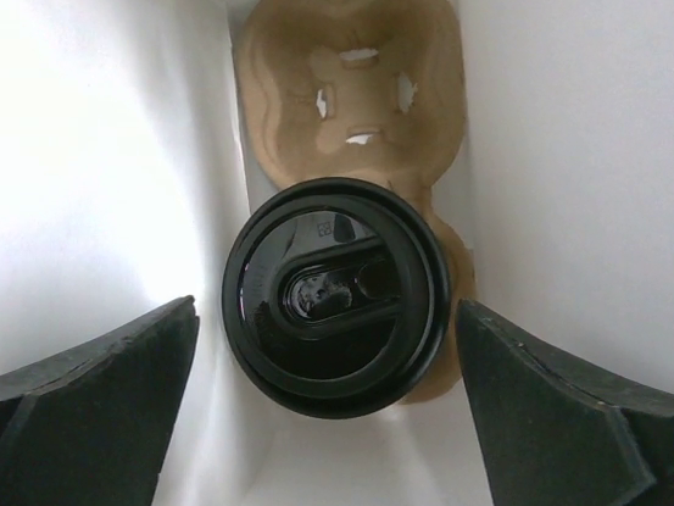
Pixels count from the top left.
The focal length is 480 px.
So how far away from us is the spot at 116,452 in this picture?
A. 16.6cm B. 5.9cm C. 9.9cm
C. 9.9cm
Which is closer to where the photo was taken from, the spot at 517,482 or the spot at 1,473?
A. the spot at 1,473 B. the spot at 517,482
A. the spot at 1,473
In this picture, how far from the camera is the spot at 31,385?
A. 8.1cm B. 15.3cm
A. 8.1cm
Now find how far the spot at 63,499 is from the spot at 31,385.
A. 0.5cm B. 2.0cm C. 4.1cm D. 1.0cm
B. 2.0cm
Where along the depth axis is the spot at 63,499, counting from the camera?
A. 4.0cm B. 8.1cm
B. 8.1cm
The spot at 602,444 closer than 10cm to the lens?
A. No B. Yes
B. Yes
